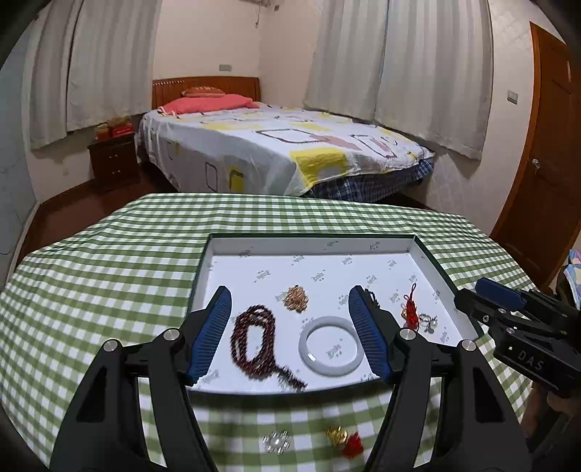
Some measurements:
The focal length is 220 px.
**How far is point (x=153, y=191) from me, looking through this camera? Tell me briefly.**
The distance between the lens and point (x=153, y=191) is 1.56 m.

**How far into the scene is point (x=374, y=290), counting from the camera? Tell me briefly.**
Point (x=374, y=290) is at a depth of 0.28 m.

**what is distance of point (x=373, y=123) to the camera
Tell me briefly.**
From the viewpoint of this photo, point (x=373, y=123) is 1.66 m away.

**How far away does point (x=334, y=110) sit from the point where this was shot? Tell me briefly.**
Seen from the camera, point (x=334, y=110) lies at a depth of 1.79 m.

